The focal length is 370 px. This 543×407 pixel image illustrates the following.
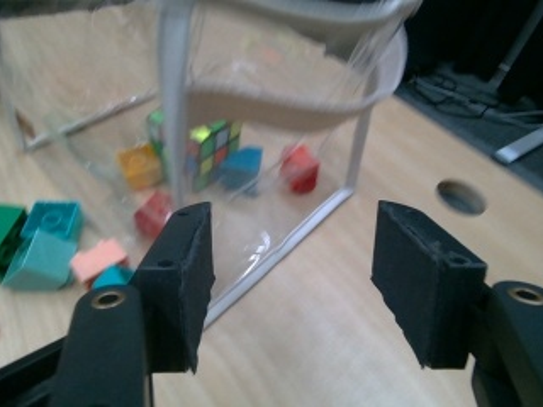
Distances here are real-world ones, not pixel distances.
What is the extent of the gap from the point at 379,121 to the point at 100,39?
38.2cm

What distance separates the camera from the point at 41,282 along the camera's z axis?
0.789 feet

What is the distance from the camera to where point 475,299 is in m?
0.071

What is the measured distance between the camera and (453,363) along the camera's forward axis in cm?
7.6

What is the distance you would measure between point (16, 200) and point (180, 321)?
297 millimetres

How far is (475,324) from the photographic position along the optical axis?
70 millimetres

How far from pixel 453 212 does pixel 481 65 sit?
2034mm

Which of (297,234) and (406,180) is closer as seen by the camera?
(297,234)

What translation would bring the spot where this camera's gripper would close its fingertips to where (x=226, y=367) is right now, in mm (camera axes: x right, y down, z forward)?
(-35, 97, 121)

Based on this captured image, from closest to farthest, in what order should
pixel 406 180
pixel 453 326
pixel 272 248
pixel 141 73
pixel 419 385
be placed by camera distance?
pixel 453 326, pixel 419 385, pixel 272 248, pixel 406 180, pixel 141 73

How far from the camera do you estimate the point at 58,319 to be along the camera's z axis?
0.783 ft

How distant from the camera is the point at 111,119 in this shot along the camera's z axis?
380mm

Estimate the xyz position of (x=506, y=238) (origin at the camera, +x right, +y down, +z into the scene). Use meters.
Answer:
(0.216, 0.032, 0.342)

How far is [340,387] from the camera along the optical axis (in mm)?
235

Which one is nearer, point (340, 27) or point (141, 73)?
point (340, 27)

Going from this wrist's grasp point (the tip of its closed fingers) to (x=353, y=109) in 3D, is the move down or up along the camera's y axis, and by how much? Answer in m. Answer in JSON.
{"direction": "up", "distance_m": 0.051}

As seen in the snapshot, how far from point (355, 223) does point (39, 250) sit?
0.245 metres

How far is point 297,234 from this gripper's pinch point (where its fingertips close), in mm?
197

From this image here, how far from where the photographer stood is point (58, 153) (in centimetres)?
33.8

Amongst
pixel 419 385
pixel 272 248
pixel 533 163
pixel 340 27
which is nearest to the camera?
pixel 340 27

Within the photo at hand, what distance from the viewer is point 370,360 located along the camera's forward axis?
0.249 metres

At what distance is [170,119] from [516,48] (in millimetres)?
2298

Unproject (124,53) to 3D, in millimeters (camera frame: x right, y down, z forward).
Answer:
(-190, -195, 473)

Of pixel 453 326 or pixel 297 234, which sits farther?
pixel 297 234

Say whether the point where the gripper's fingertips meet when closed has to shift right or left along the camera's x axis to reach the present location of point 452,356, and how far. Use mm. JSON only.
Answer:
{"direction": "right", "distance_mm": 30}

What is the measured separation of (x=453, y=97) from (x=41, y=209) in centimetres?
195.3

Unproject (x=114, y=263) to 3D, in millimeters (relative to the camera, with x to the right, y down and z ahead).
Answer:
(-102, 39, 237)
